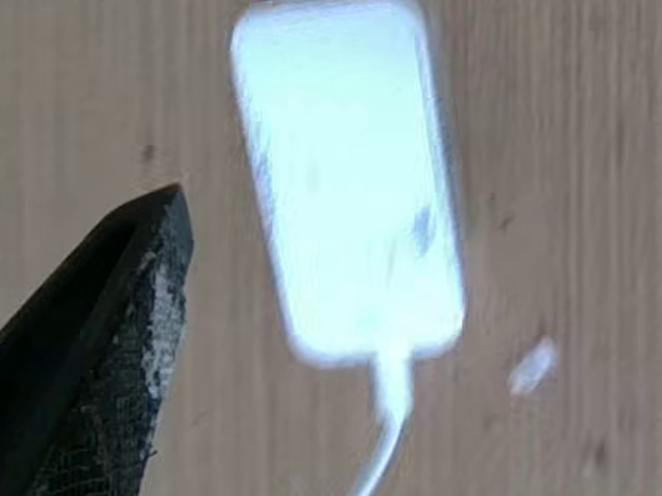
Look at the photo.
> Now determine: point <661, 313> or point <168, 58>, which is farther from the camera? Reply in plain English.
That would be point <168, 58>.
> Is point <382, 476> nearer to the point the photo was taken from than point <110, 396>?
No.
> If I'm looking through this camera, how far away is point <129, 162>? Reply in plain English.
Maybe 24.0 cm.
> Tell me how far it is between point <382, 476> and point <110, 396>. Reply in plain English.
About 13.8 cm.
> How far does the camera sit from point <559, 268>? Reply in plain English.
It's roughly 21.2 cm from the lens.
